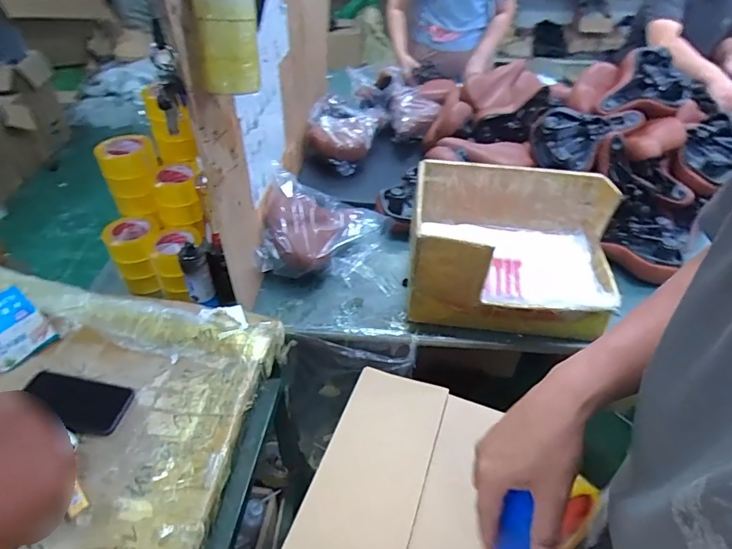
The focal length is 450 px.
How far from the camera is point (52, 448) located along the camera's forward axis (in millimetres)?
637

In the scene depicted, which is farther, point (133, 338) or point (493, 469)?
point (133, 338)

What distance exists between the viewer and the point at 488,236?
1.078m

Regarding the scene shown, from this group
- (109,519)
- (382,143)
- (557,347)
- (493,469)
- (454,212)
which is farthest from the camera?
(382,143)

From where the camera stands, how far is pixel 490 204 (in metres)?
1.049

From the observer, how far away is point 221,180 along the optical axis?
748mm

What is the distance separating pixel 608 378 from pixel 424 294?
49.3cm

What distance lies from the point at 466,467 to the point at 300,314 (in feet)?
1.523

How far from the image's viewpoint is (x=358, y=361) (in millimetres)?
945

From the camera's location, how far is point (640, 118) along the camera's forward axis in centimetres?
107.3

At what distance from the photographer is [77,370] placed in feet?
2.476

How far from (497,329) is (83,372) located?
0.762 meters

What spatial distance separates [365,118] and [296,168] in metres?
0.285

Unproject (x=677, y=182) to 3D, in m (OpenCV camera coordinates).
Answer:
(0.749, -0.222, 1.086)

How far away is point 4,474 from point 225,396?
0.288 metres

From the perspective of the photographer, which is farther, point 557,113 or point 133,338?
point 557,113

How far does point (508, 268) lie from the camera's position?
1.021m

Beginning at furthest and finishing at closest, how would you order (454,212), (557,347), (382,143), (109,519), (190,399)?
(382,143), (454,212), (557,347), (190,399), (109,519)

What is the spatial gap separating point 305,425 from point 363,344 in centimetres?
36.1

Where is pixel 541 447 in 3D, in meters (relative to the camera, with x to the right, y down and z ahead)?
(0.149, 0.147, 0.383)

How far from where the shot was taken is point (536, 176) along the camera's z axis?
99.7 cm

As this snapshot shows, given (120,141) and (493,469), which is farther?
(120,141)

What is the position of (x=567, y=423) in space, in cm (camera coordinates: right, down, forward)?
(17.0, 12.5, 38.0)
